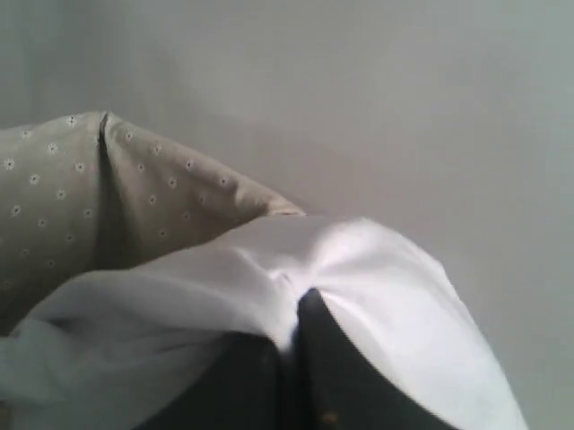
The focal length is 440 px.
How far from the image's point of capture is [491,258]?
399mm

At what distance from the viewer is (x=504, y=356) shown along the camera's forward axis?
41.9cm

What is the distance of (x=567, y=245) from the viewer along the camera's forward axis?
0.363 meters

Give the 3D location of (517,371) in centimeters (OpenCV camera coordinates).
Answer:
(21.6, 16.1, 41.6)

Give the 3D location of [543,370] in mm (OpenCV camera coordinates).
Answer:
(232, 155, 401)

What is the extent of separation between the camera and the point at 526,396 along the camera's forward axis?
416 millimetres

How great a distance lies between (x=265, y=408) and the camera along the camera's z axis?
0.065 m

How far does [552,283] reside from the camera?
1.239ft

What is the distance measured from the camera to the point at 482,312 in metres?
0.418

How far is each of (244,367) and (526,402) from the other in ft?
1.446

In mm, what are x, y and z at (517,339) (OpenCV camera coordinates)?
(212, 129, 409)

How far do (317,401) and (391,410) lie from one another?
0.011m

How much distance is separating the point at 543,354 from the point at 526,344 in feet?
0.049

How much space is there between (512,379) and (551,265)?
12.3cm

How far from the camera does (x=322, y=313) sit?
3.91 inches

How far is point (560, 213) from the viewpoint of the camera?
359mm
